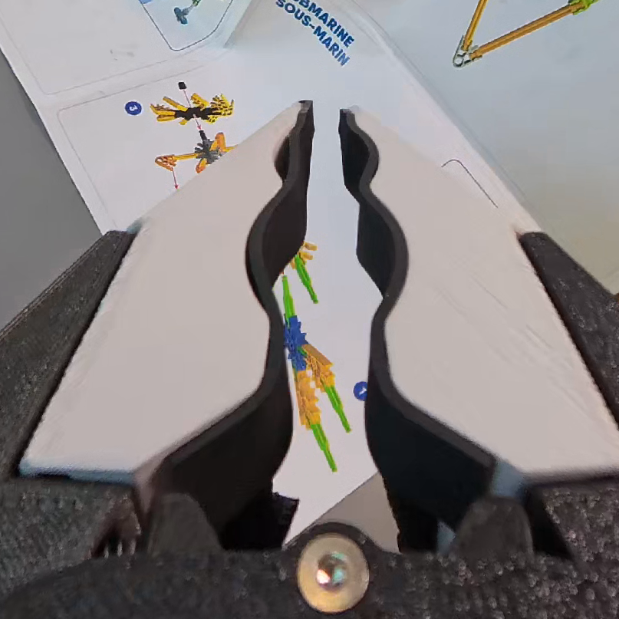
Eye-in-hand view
I need the depth offset of point (19, 39) relative to point (548, 213), please. In centimetres, please. Roughly 3.7 cm
Point (93, 64) to point (63, 396), how far? In centimetres, please. Roughly 22.9 cm
What's the depth to point (109, 296)? In centimetres, please. Roughly 8.6 cm
